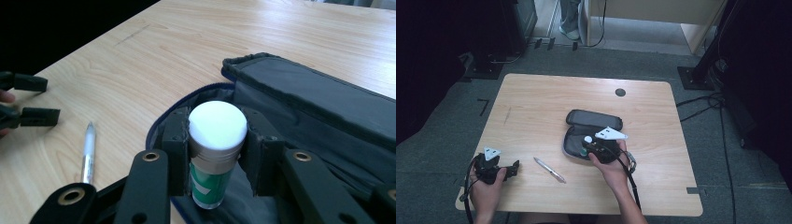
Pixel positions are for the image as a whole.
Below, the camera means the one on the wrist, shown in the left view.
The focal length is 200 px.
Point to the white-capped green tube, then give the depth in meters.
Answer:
[215,154], 0.083 meters

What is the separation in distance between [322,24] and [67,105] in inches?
16.50

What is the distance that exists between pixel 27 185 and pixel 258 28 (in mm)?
392

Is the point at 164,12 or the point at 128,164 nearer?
the point at 128,164

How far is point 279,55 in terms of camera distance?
0.294m

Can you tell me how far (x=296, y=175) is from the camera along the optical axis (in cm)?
6.0

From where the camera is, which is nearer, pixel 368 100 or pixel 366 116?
pixel 366 116

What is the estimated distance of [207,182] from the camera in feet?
0.338

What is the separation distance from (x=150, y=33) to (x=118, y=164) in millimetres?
281

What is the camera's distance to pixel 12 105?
32.2cm

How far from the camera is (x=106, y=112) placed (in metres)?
0.277

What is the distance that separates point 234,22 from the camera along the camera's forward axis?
37.8 centimetres

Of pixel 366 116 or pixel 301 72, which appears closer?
pixel 366 116

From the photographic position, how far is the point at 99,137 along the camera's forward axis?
24.9 cm

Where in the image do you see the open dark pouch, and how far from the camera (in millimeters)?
(327, 107), 163 millimeters

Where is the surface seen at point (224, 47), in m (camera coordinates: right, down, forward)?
(0.044, -0.106, 0.331)

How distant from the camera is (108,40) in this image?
0.416 metres

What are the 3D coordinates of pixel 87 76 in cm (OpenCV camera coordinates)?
(-18.7, -6.1, 34.3)

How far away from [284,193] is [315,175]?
1.4cm
